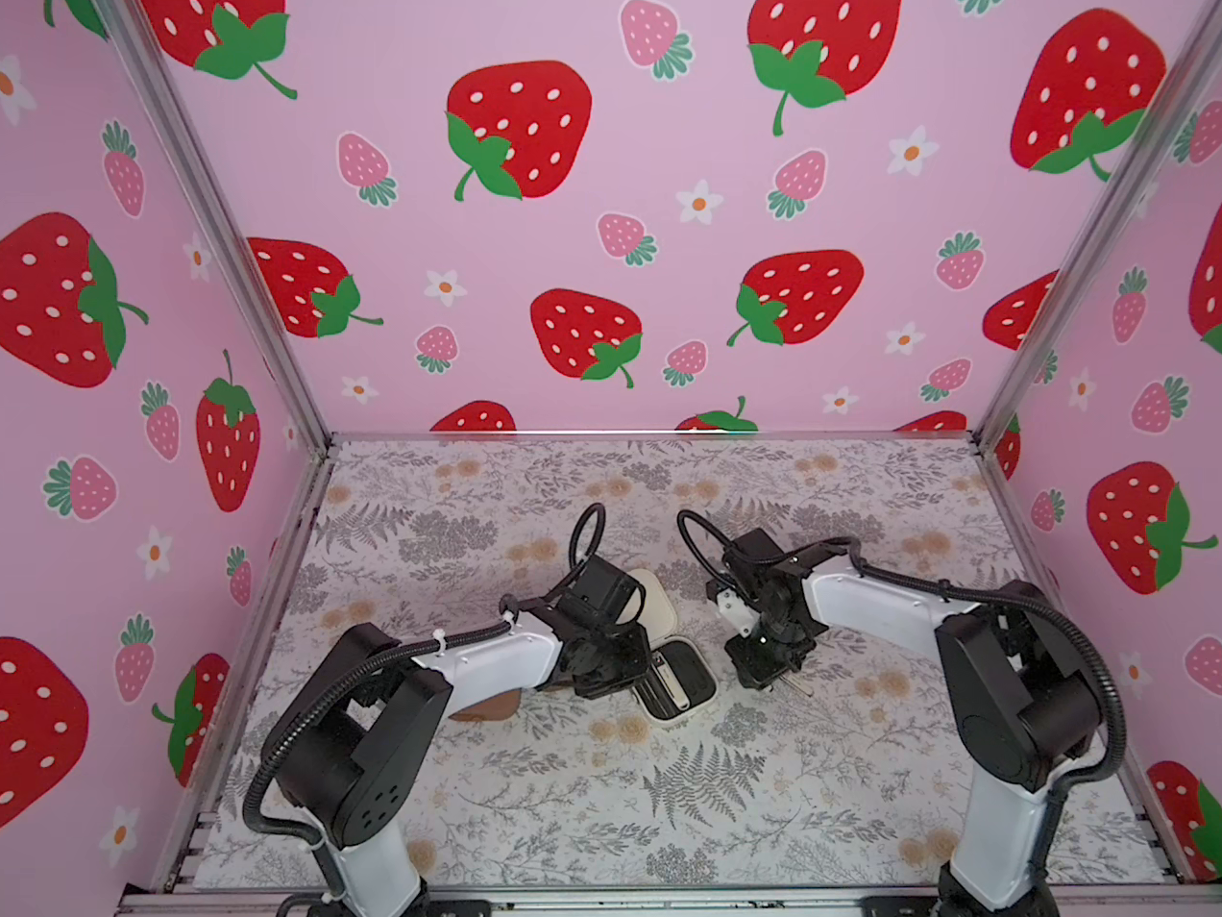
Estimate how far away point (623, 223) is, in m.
0.97
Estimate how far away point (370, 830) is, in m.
0.49
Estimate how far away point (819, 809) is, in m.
0.84
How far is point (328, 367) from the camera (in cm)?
114.5
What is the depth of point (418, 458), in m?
1.21
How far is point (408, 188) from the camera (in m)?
0.94
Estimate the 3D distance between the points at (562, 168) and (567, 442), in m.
0.46
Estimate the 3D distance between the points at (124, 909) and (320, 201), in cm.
88.6
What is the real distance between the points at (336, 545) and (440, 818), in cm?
46.1
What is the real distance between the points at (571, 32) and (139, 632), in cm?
84.8
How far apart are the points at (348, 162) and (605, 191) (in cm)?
33.5
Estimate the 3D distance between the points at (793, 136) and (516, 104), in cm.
34.6
